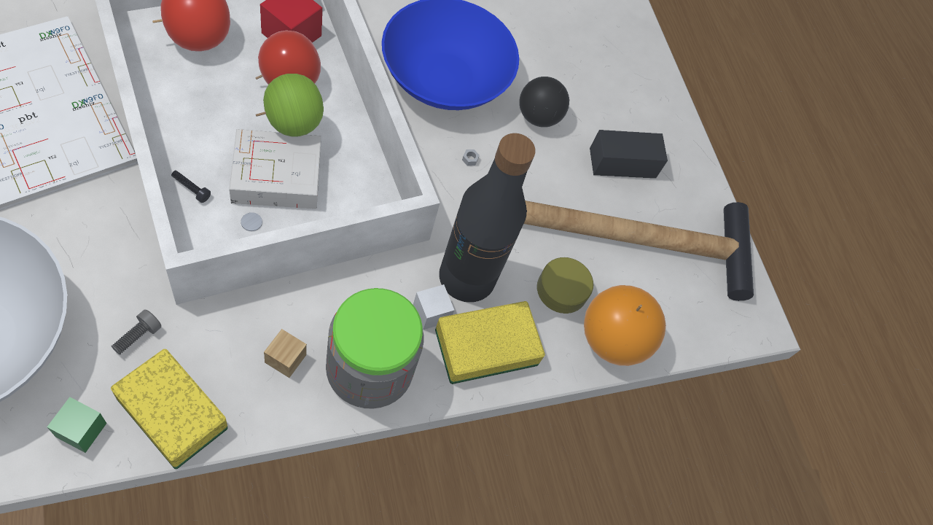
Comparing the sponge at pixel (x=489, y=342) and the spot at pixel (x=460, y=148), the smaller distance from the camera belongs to the sponge at pixel (x=489, y=342).
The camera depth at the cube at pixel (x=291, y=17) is 95.2 centimeters.
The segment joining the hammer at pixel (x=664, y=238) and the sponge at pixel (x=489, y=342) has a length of 23.8 centimeters.
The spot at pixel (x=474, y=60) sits 102.9 centimeters from the camera.
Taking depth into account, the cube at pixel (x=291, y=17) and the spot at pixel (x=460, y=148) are 23.2 centimeters apart.
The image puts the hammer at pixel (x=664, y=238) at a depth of 93.7 centimeters.
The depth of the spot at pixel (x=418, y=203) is 84.4 centimeters.
